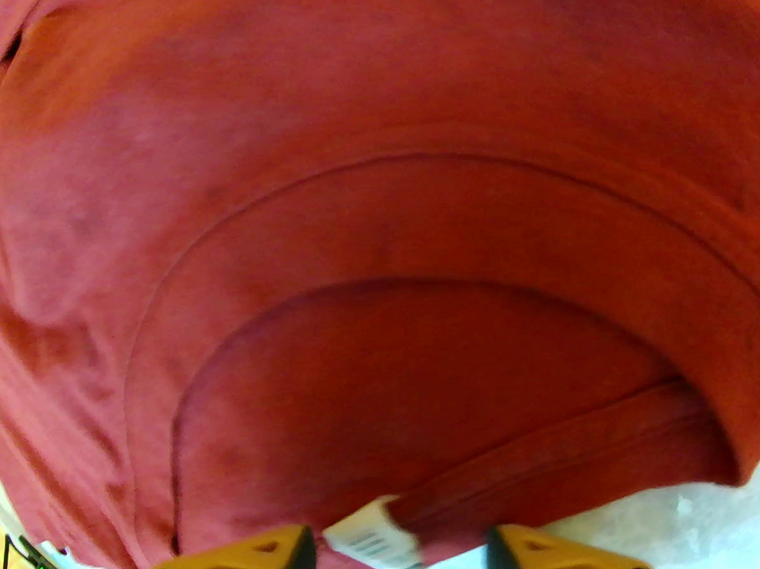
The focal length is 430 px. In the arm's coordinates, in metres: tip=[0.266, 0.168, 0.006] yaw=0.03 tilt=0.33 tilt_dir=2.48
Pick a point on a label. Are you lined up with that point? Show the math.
Label: at (374, 535)
Going straight down, the gripper lands at: (403, 521)
Error right in the picture ≈ -0.006 m
Error up in the picture ≈ -0.006 m
Picture right, in the arm's axes = (cos(yaw), sin(yaw)) = (cos(0.03), sin(0.03)) = (1.000, 0.030)
Picture up, in the arm's axes = (-sin(yaw), cos(yaw)) = (-0.030, 1.000)
Move = error right × picture right + error up × picture up = -0.006 × (1.000, 0.030) + (-0.006) × (-0.030, 1.000) = (-0.006, -0.006) m
Target = tip + move = (0.266, 0.168) + (-0.006, -0.006) = (0.260, 0.162) m
Distance to move = √((-0.006)² + (-0.006)²) = 0.008 m
Lined up (within 0.02 m)? 0.008 < 0.02, so yes
